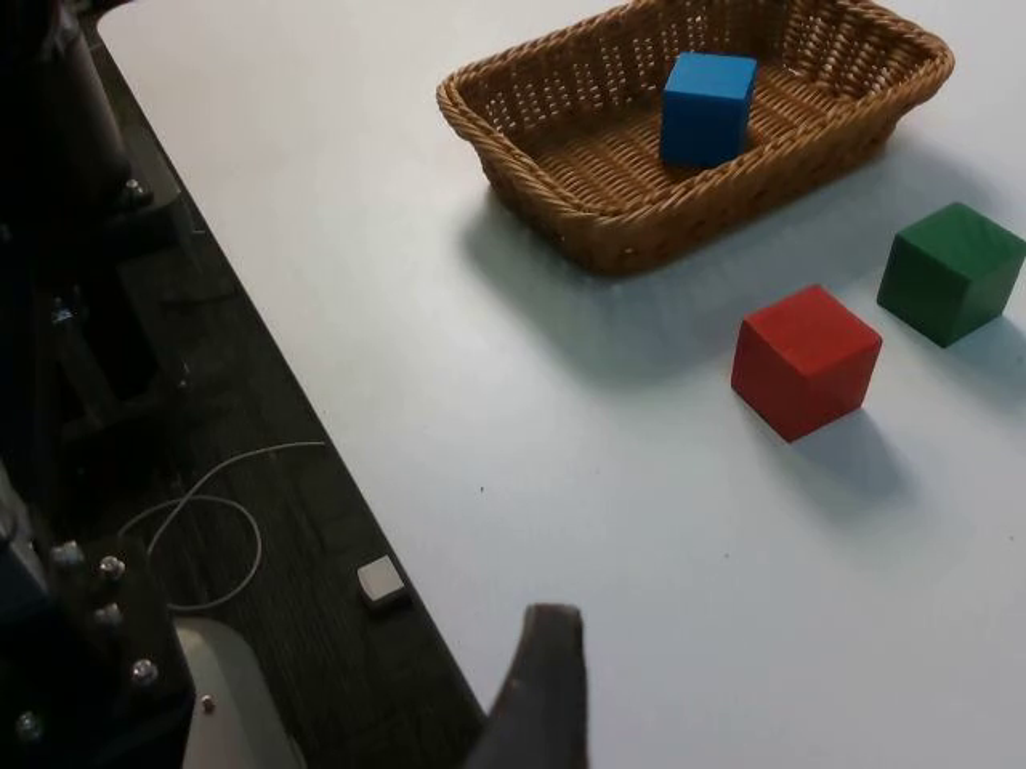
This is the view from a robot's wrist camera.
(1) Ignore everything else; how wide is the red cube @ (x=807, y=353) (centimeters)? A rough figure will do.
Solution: Roughly 7 centimeters.
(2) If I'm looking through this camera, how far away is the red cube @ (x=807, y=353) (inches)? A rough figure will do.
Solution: Approximately 19 inches.
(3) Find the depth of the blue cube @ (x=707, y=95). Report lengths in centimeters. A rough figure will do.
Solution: Approximately 60 centimeters.
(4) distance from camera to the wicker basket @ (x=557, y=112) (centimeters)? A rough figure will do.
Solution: It's about 68 centimeters away.
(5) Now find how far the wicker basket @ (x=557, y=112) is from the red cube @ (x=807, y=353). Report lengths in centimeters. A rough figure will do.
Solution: I'd say 29 centimeters.
